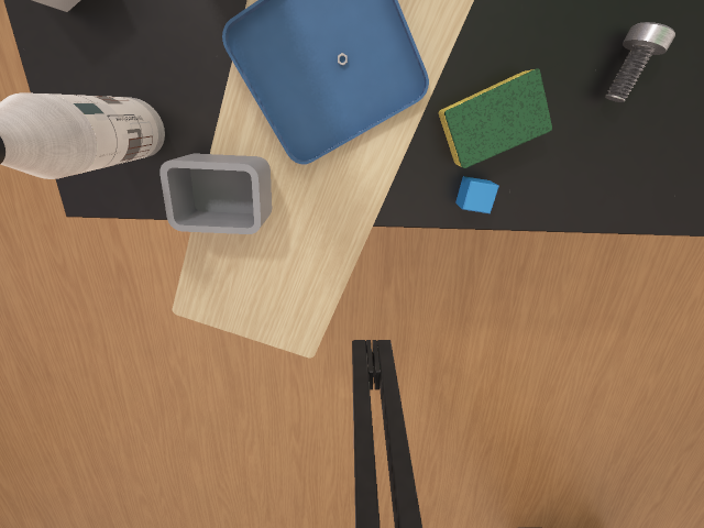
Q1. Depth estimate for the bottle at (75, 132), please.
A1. Roughly 27.2 centimeters.

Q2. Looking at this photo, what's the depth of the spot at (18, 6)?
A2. Roughly 35.5 centimeters.

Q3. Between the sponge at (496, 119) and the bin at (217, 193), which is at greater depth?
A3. The bin.

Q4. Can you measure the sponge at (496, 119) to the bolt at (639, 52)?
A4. Roughly 14.4 centimeters.

